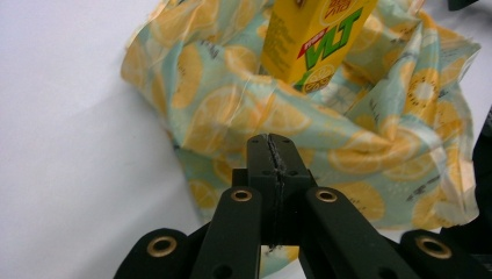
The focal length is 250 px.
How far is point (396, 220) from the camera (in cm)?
16.2
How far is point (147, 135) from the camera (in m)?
0.193
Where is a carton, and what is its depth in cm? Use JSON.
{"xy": [313, 41], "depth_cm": 18.0}
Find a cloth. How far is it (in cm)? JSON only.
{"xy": [232, 115], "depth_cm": 12.5}
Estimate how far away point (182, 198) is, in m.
0.173
